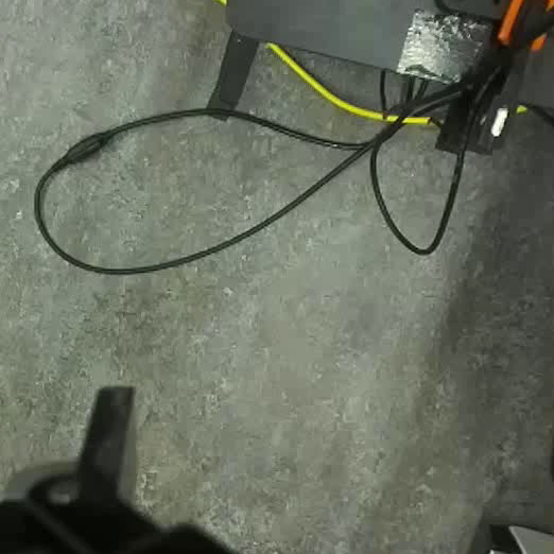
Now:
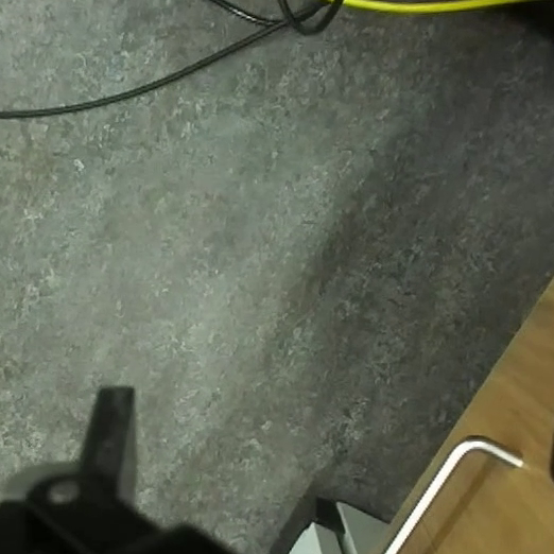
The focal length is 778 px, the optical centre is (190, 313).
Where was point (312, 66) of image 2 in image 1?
[403, 171]
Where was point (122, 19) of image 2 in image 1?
[239, 172]
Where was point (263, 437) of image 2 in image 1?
[431, 481]
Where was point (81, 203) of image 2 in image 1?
[236, 321]
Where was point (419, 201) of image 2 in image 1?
[522, 258]
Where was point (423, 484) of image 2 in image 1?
out of view
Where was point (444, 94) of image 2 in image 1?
[522, 168]
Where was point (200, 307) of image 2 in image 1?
[352, 383]
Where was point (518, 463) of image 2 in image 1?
out of view
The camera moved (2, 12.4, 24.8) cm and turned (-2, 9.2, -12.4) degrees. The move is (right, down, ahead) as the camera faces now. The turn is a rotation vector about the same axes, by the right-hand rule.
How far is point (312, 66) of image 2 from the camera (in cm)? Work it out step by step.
Match in image 1: (403, 171)
Lens distortion: small
Corrected for the turn = (403, 171) rotated by (2, -9.2, 12.4) degrees = (302, 183)
Parallax in y = 183 − 66 = 117 px
Pixels from centre = 183 − 313 = -130 px
Depth = (focal length × move down − pixels from centre × move ahead) / parallax = (778 × 12.4 − (-130) × 24.8) / 117 = (9647.2 − (-3224)) / 117 = 12871.2 / 117 = 110.0 cm
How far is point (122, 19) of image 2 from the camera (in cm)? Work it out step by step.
Match in image 1: (239, 172)
Lens distortion: small
Corrected for the turn = (239, 172) rotated by (2, -9.2, 12.4) degrees = (147, 144)
Parallax in y = 144 − 19 = 125 px
Pixels from centre = 144 − 313 = -169 px
Depth = (focal length × move down − pixels from centre × move ahead) / parallax = (778 × 12.4 − (-169) × 24.8) / 125 = (9647.2 − (-4191.2)) / 125 = 13838.4 / 125 = 110.7 cm
